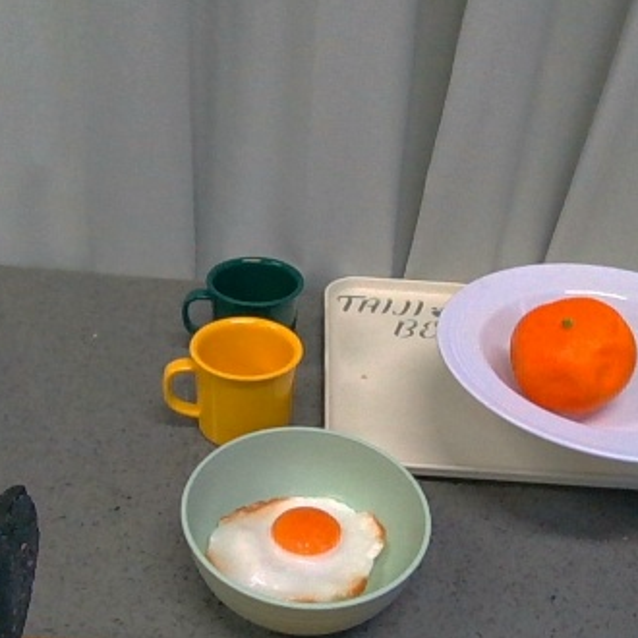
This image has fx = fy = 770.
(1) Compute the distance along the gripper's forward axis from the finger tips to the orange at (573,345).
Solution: 35.3 centimeters
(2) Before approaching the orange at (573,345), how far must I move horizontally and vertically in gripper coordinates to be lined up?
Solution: 17.6 centimeters to the right, 16.1 centimeters down
